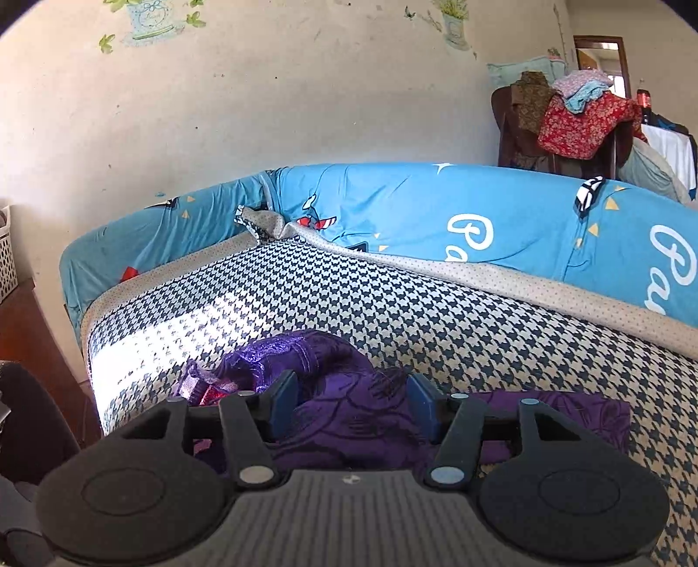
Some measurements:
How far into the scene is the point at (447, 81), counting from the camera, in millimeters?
1150 millimeters

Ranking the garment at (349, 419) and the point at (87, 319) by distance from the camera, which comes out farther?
The point at (87, 319)

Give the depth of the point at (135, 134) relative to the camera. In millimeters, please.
664 millimeters

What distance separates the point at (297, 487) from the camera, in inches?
2.1 inches

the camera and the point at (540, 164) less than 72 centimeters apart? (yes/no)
No

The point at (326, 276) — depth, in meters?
0.582 meters

